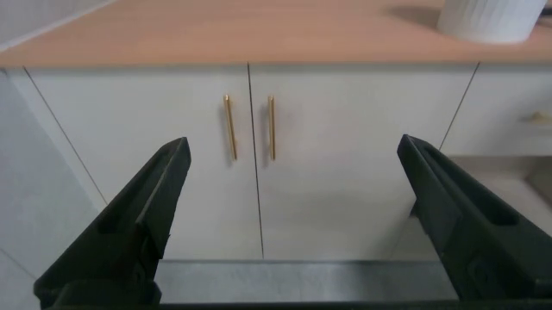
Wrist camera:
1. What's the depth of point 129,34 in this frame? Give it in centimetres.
about 53.0 centimetres
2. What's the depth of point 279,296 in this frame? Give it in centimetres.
about 89.8 centimetres
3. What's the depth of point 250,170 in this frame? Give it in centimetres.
about 63.7 centimetres
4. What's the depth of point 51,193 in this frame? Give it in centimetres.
about 59.2 centimetres
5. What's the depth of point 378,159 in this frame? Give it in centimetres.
about 61.9 centimetres
